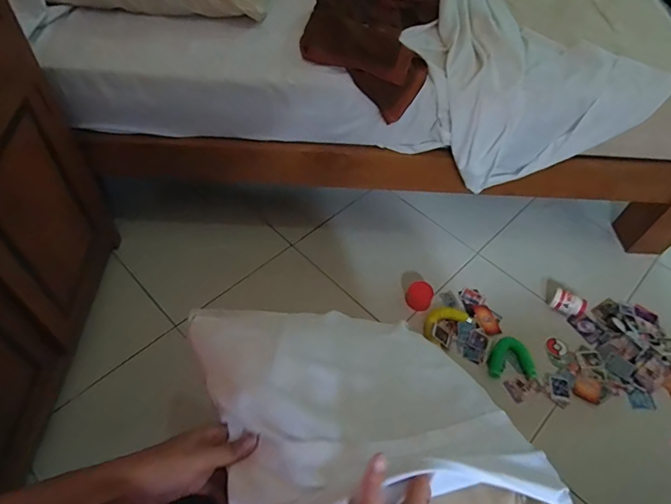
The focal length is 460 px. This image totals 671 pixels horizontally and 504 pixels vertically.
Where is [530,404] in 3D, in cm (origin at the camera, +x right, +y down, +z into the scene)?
(48.8, 38.1, 115.5)

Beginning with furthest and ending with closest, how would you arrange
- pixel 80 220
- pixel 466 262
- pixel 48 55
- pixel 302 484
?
1. pixel 466 262
2. pixel 80 220
3. pixel 48 55
4. pixel 302 484

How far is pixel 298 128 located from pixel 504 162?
1.698 feet

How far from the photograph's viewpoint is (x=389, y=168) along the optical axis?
47.08 inches

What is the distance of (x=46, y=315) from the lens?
37.47 inches

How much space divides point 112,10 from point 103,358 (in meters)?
0.97

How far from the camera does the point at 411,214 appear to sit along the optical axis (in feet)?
4.74

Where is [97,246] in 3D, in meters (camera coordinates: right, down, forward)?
(-0.671, -0.016, 1.286)

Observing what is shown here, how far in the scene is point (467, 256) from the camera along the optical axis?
1.42m

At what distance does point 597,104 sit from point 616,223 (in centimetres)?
58.6

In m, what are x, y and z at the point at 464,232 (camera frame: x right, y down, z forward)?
(0.413, -0.063, 1.464)

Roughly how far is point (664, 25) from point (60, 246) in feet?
6.00

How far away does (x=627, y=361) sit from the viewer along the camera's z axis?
122.5 cm

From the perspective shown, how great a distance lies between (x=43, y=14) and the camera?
3.506 feet

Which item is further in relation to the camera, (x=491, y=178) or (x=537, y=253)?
(x=537, y=253)

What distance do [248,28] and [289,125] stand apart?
0.950 ft

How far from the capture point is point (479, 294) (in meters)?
1.33

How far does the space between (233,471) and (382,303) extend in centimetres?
90.4

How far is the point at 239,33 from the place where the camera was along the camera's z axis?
1158 mm

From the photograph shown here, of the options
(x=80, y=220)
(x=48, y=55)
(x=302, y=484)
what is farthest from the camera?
(x=80, y=220)

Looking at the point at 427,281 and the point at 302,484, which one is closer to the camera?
the point at 302,484

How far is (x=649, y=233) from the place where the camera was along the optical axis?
1.42 metres

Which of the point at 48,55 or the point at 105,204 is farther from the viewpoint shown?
the point at 105,204
